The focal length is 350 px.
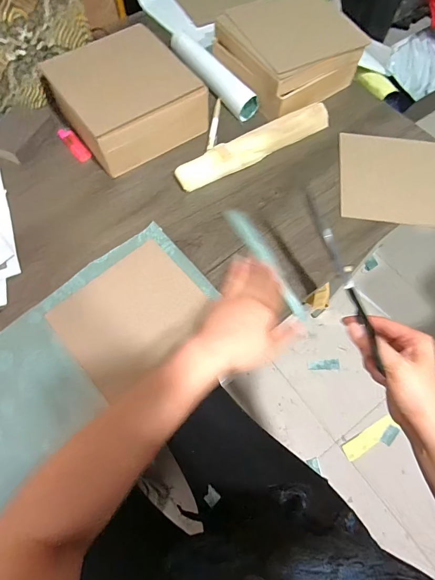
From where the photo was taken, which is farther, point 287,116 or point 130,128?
point 287,116

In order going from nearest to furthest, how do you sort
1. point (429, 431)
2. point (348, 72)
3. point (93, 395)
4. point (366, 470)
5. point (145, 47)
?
point (429, 431)
point (93, 395)
point (145, 47)
point (348, 72)
point (366, 470)

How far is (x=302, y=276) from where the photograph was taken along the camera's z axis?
499 millimetres

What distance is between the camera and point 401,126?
0.642 m

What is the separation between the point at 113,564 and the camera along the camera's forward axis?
0.496 metres

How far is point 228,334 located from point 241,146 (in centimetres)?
33.0

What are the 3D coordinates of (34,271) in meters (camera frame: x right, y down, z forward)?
(-0.261, -0.026, 0.500)

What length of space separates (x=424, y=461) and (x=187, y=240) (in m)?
0.390

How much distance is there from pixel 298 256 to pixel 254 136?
0.719ft

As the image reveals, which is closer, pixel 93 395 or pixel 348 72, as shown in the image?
pixel 93 395

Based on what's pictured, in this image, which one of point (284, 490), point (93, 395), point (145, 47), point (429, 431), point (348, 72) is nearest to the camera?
point (429, 431)

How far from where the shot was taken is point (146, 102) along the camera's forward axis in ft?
1.959

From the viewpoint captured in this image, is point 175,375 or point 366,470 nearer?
point 175,375

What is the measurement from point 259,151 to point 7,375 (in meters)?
0.488

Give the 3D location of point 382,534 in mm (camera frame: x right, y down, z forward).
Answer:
(457, 676, 968)

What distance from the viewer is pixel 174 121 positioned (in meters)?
0.555

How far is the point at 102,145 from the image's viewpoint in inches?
20.15

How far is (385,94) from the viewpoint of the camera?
35.67 inches

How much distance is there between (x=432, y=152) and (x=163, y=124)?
1.497 ft

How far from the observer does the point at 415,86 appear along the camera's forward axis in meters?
1.174

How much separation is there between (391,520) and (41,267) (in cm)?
110.2

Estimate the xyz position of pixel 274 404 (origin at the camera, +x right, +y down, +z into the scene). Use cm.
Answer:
(18.2, 36.6, 111.6)

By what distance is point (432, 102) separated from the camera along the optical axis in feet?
5.157
